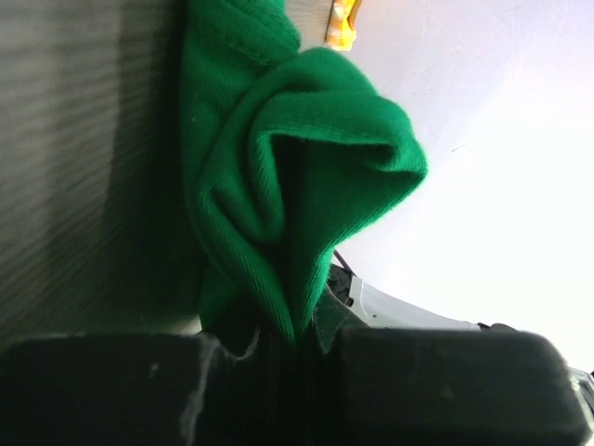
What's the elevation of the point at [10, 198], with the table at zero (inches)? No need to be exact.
0
